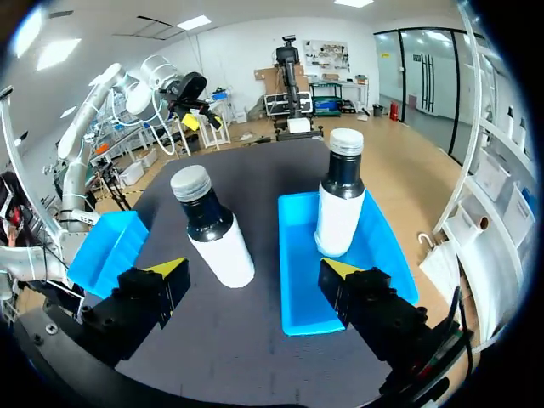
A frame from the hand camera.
farther one between point (340,77) and the bin @ (367,265)	Point (340,77)
table bottle pixel	(217,234)
